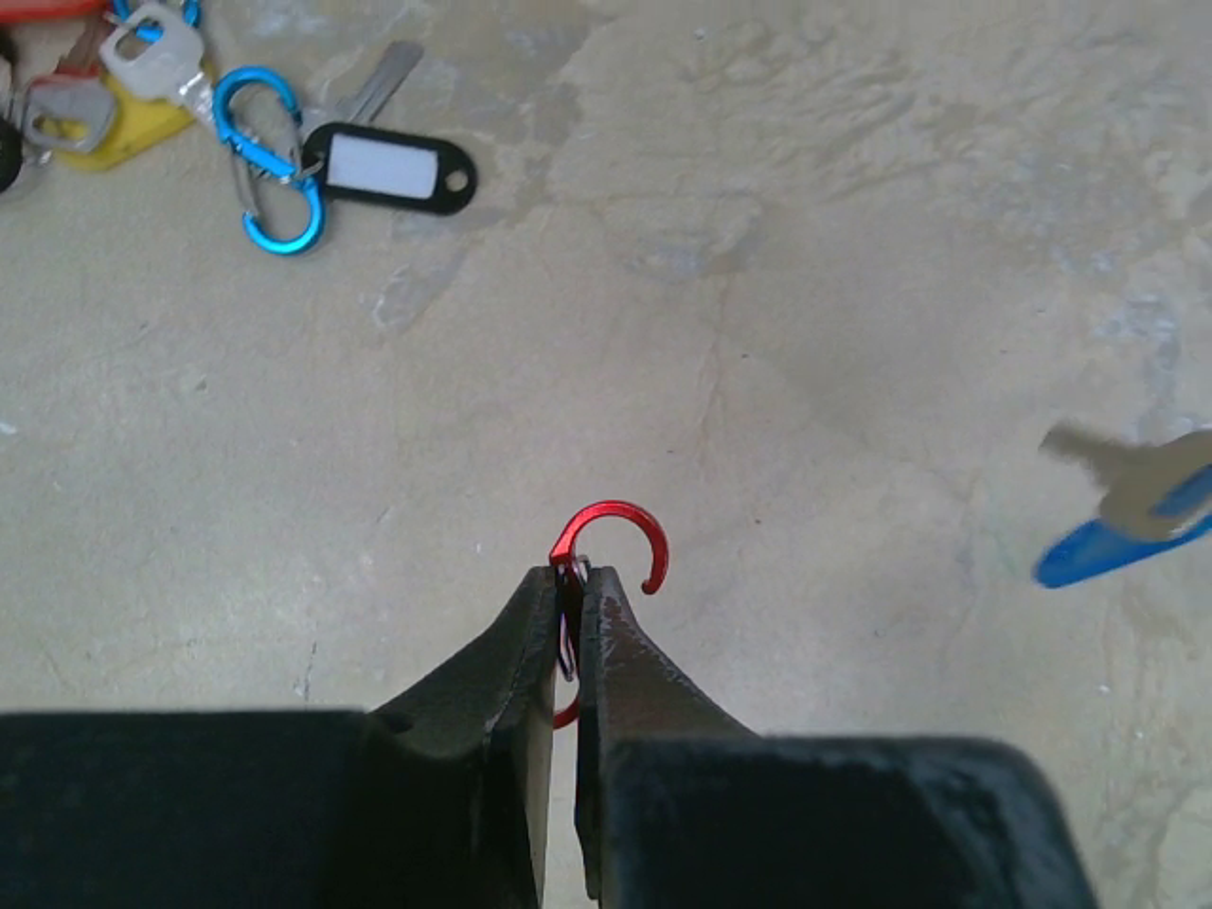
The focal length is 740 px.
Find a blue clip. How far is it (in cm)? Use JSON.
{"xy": [262, 161], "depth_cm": 20.2}
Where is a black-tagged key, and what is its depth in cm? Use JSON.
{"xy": [372, 165], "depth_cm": 21.0}
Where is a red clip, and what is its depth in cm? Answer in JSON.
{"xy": [561, 557], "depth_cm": 14.5}
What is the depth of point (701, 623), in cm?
22.2
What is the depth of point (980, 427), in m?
0.234
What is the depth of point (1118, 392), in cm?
24.0
